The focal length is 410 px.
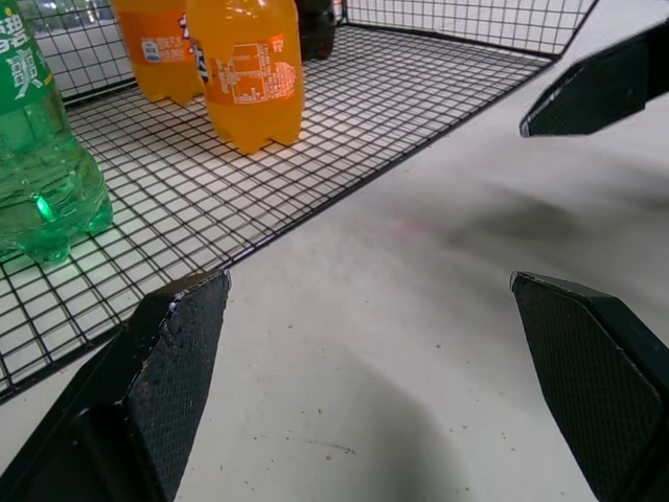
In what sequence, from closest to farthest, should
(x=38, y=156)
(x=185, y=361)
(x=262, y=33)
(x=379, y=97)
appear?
(x=185, y=361) < (x=38, y=156) < (x=262, y=33) < (x=379, y=97)

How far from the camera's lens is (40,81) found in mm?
157

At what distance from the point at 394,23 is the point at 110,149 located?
34.4 cm

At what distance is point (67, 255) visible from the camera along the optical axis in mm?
195

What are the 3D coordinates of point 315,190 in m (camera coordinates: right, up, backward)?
(-0.011, 0.034, -0.226)

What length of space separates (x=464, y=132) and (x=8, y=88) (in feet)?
0.782

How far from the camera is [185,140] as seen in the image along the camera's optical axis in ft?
0.922

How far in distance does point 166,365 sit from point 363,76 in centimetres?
33.8

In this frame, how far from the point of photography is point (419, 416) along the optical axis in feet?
0.417

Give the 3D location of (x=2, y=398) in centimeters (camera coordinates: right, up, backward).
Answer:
(-11.3, -4.9, -13.8)

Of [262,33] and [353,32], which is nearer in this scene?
[262,33]

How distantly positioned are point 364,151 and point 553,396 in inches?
7.79

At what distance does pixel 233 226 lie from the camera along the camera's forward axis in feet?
0.681

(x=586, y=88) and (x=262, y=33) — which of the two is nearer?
(x=586, y=88)

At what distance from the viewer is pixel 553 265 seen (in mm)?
174

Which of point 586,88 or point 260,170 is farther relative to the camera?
point 260,170

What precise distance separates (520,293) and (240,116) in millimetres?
193

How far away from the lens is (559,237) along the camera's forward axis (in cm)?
18.7

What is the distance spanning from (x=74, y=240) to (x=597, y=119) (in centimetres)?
23.5

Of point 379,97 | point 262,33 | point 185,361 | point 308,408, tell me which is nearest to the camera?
point 185,361

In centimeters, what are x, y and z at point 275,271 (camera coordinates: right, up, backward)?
(-2.6, -0.8, -18.1)

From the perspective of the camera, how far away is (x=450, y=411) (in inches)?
5.03

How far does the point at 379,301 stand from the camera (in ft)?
0.539
